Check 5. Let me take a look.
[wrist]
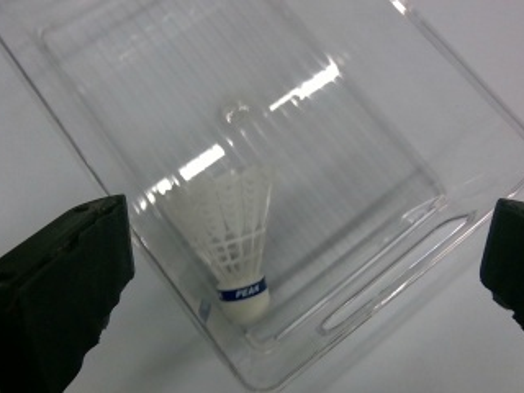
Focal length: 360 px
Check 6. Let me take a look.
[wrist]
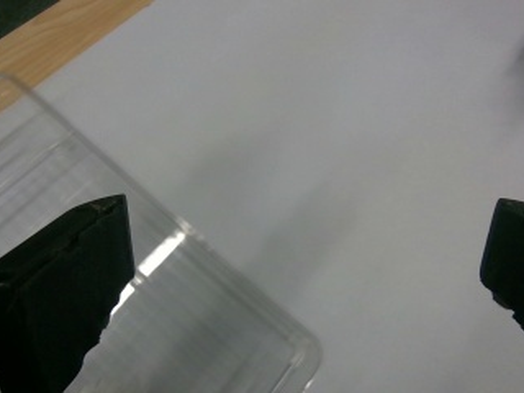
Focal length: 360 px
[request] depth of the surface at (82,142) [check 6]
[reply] ~0.29 m.
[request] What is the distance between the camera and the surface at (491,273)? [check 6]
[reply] ~0.08 m.
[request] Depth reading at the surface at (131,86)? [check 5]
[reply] ~0.23 m.
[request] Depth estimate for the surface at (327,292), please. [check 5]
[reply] ~0.21 m.
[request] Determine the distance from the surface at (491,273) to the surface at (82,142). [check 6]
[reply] ~0.29 m.
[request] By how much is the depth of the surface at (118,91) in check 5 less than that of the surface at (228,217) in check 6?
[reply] 0.04 m.
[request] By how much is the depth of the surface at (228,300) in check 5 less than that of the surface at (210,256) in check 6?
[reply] 0.08 m.
